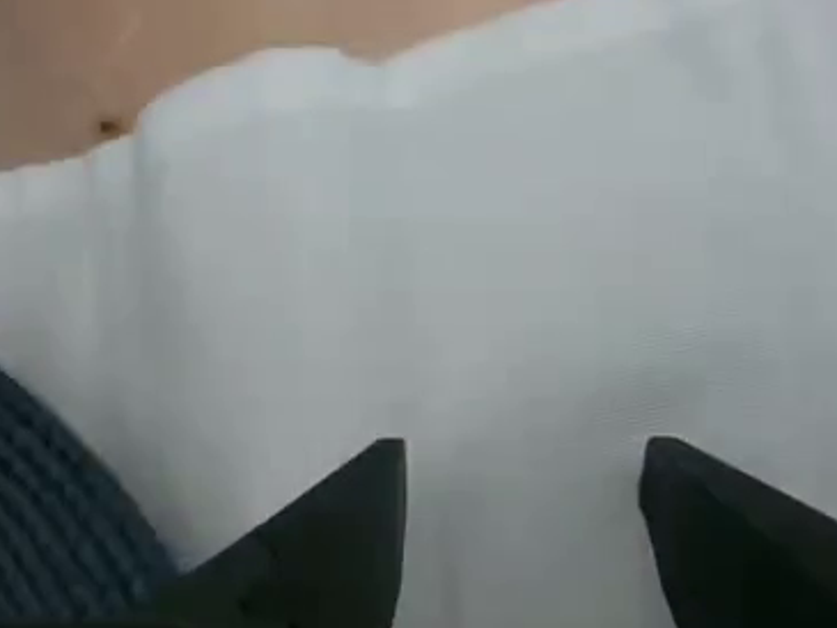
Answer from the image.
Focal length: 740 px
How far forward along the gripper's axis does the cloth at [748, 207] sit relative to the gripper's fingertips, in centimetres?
2.4 centimeters
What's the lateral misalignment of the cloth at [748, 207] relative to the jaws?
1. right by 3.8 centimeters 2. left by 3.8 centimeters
1
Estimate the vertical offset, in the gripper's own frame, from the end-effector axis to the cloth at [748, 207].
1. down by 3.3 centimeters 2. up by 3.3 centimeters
2
